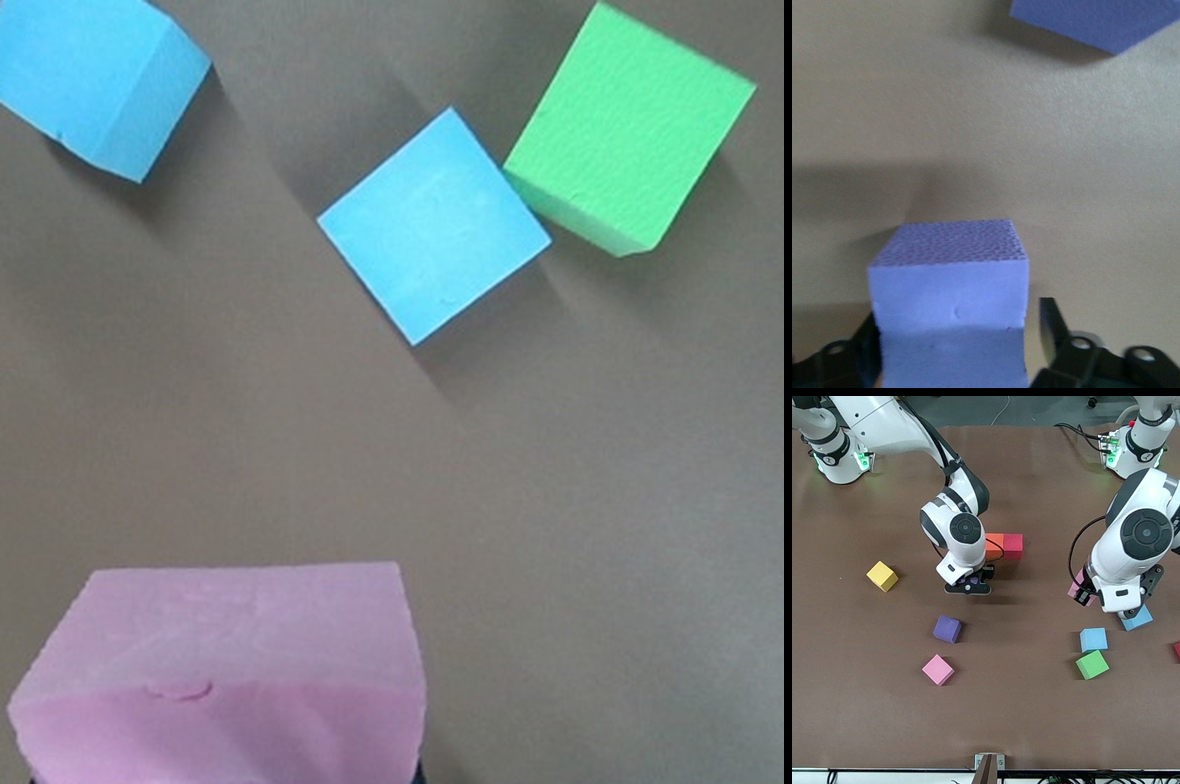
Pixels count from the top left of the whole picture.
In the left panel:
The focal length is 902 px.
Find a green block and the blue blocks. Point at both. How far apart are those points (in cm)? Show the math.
Green block: pixel (627, 124), depth ≈ 30.2 cm
Blue blocks: pixel (84, 84), depth ≈ 33.2 cm
Difference across the image ≈ 19.2 cm
Depth difference = 33.2 - 30.2 = 3.0 cm
Straight-line distance = sqrt(difference across the image^2 + depth difference^2) = sqrt(19.2^2 + 3.0^2) = 19.4 cm
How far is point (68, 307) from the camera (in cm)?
41.3
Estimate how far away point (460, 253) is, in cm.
32.3
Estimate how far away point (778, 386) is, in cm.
36.9
